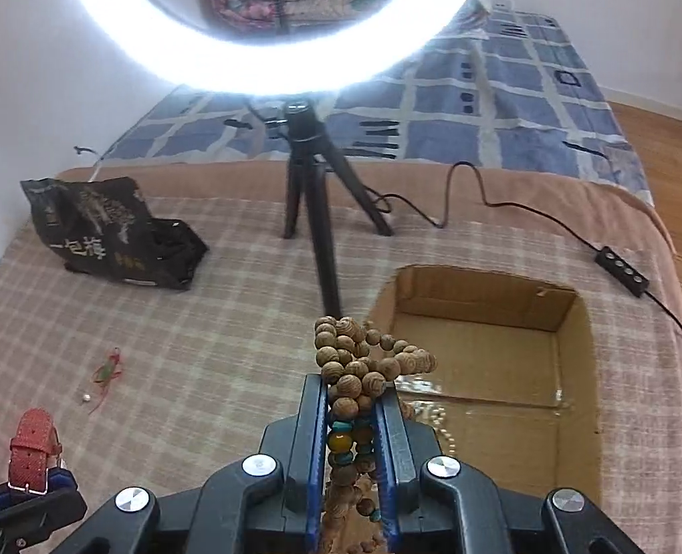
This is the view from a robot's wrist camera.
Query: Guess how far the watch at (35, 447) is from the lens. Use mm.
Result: 138 millimeters
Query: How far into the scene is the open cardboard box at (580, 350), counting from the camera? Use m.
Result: 0.283 meters
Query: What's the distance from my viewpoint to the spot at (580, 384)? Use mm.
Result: 270 millimeters
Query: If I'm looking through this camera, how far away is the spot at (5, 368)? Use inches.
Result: 15.4 inches
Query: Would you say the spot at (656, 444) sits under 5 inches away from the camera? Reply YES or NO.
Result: NO
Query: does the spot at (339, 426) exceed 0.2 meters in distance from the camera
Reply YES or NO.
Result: NO
